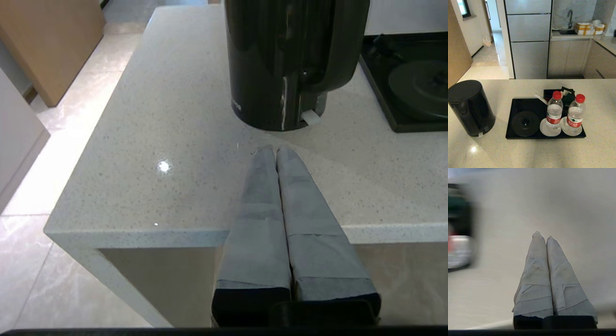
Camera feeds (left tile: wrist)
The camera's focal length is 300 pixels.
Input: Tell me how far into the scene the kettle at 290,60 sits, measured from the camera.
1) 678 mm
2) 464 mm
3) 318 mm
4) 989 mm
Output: 3
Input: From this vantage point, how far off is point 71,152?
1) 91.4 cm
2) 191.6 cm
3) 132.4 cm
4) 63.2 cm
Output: 2
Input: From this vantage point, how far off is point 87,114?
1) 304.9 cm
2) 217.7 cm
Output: 2
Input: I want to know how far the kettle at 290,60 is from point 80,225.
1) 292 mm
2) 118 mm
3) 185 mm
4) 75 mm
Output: 1
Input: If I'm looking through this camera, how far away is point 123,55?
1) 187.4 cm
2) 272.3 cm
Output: 2
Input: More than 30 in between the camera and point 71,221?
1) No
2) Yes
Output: 1
